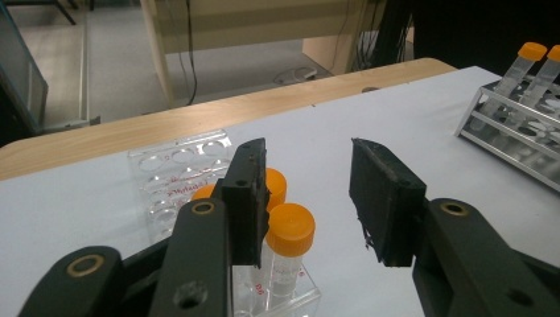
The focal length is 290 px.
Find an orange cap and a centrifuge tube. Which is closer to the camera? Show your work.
Orange cap: at (291, 221), depth ≈ 11.9 cm
Centrifuge tube: at (531, 52), depth ≈ 29.6 cm
Comparison: 11.9 < 29.6
Answer: orange cap
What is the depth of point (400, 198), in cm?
7.5
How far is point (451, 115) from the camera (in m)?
0.428
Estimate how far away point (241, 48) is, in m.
2.386
